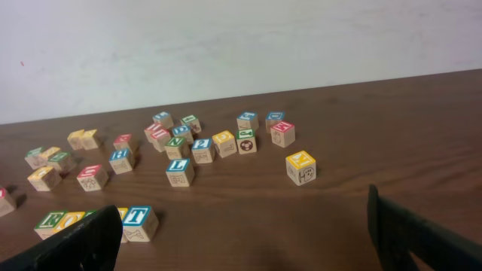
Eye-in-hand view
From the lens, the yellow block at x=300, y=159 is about 13.0 inches away.
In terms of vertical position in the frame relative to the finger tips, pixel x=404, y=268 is further down.
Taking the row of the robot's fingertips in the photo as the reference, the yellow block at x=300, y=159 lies above it.
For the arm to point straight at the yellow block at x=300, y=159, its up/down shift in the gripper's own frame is 3.8 inches down.
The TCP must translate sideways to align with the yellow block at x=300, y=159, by 3.2 inches right.
